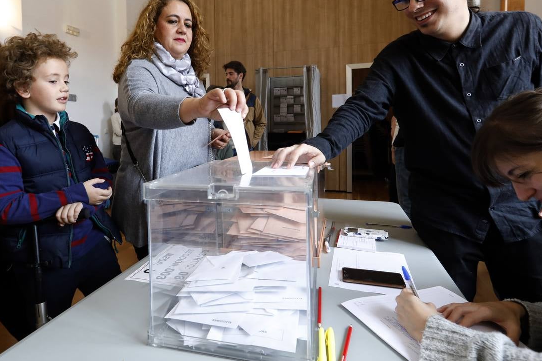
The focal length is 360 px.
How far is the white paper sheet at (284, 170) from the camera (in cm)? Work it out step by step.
Opposite edges: (254, 172), (308, 172)
Real span ≈ 11.4 cm
Apparent span = 308 - 254 = 54 px
Distance = focal length · real span / apparent span = 360 · 11.4 / 54 = 76.0 cm
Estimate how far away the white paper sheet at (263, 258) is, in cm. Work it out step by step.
Opposite edges: (242, 262), (290, 257)
Real span ≈ 9.0 cm
Apparent span = √((290 - 242)² + (262 - 257)²) = 48 px
Distance = focal length · real span / apparent span = 360 · 9.0 / 48 = 67.5 cm
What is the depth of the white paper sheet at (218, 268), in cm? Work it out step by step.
Opposite edges: (188, 276), (239, 274)
Real span ≈ 9.8 cm
Apparent span = √((239 - 188)² + (276 - 274)²) = 51 px
Distance = focal length · real span / apparent span = 360 · 9.8 / 51 = 69.2 cm
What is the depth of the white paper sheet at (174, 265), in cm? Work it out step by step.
Opposite edges: (148, 261), (201, 261)
Real span ≈ 10.6 cm
Apparent span = 201 - 148 = 53 px
Distance = focal length · real span / apparent span = 360 · 10.6 / 53 = 72.0 cm
